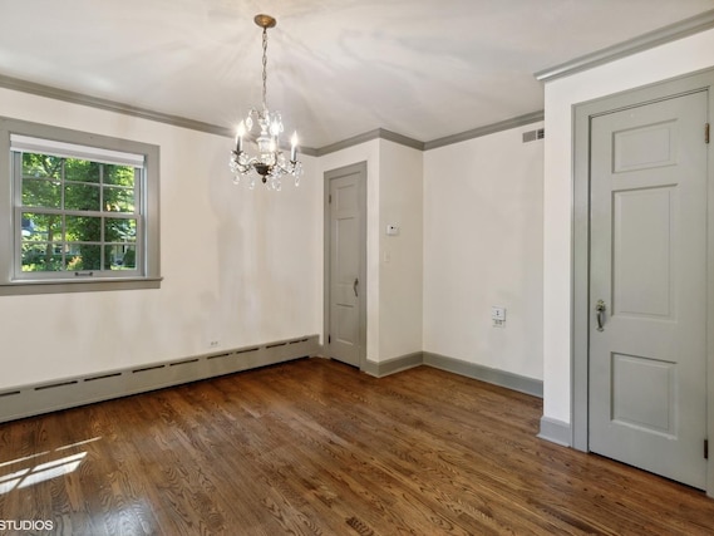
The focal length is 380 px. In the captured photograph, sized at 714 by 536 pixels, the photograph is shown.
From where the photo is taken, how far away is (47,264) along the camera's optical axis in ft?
10.8

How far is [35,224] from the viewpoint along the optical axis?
3213mm

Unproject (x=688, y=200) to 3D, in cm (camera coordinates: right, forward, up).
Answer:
(195, 228, 40)

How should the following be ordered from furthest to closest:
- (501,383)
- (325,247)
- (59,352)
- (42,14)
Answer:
1. (325,247)
2. (501,383)
3. (59,352)
4. (42,14)

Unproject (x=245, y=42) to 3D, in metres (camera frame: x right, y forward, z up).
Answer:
(-0.74, 2.49, 1.48)

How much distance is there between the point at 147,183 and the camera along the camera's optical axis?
3.65 meters

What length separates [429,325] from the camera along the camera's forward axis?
15.3 feet

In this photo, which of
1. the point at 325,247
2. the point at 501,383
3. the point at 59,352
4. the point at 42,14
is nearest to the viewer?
the point at 42,14

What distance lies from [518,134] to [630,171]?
1503 millimetres

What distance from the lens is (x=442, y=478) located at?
233 centimetres

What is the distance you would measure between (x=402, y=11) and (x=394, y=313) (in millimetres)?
2991

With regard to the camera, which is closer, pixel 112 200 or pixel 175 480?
pixel 175 480

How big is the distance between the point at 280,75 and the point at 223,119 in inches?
47.0

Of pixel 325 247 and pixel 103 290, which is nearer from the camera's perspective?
pixel 103 290

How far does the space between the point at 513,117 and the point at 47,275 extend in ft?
14.9

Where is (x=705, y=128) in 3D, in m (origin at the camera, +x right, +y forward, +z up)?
(2.00, 2.21, 0.80)

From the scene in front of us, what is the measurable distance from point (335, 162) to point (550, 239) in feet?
9.06

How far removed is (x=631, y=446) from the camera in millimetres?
2489

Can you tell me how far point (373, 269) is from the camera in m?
4.28

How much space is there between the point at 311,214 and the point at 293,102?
1681 mm

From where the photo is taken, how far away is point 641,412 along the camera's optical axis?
2466 millimetres

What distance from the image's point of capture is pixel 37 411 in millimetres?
3106

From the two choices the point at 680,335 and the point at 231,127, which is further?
the point at 231,127
